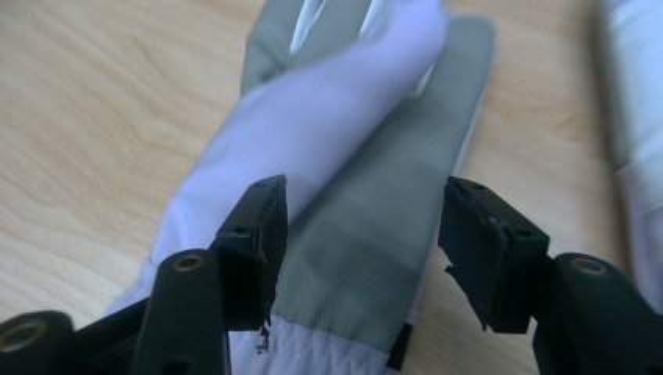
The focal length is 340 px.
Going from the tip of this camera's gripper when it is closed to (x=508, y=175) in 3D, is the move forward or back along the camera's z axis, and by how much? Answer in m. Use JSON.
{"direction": "forward", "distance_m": 0.040}

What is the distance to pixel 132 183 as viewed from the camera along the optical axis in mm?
165

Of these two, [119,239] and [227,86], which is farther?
[227,86]

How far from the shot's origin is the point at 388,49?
9.5 centimetres

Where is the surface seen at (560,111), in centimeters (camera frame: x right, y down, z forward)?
(11.0, -3.6, 16.1)

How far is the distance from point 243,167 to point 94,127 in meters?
0.124

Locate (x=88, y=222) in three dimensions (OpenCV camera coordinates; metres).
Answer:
(-0.115, 0.017, 0.161)

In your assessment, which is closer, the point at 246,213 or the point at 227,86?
the point at 246,213

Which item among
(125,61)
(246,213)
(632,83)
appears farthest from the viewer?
(125,61)

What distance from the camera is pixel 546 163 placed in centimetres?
15.3

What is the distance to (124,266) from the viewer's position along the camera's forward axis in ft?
0.502

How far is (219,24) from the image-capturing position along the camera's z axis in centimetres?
19.3

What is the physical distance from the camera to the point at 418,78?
101 mm

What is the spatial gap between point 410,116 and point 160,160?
123 millimetres

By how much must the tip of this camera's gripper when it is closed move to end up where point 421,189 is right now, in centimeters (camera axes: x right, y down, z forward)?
(2.1, -0.6, 0.0)

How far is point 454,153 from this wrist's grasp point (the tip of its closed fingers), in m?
0.038

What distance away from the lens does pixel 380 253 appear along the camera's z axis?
109 millimetres

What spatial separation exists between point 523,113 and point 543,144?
0.018m

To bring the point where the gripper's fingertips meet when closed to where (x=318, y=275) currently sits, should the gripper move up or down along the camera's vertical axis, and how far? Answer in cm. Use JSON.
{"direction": "down", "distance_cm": 2.0}

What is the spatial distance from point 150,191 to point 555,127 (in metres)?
0.195

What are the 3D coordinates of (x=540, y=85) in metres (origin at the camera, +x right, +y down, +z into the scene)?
(0.103, -0.050, 0.166)

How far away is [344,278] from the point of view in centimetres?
10.2

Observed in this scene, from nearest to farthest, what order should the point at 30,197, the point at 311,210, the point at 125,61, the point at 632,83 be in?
the point at 311,210, the point at 632,83, the point at 30,197, the point at 125,61

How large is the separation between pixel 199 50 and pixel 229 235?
157mm

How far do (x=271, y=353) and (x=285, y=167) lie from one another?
52 millimetres

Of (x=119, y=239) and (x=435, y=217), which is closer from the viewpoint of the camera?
(x=435, y=217)

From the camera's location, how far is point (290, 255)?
0.337 ft
